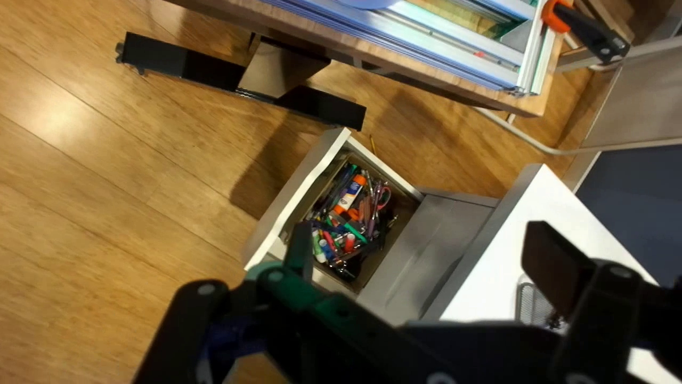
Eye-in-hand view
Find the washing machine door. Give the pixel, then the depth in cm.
I can't spot any washing machine door.
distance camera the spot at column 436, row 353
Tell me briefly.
Approximately 8.1 centimetres.
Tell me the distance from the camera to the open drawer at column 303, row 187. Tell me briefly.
About 76.9 centimetres from the camera.
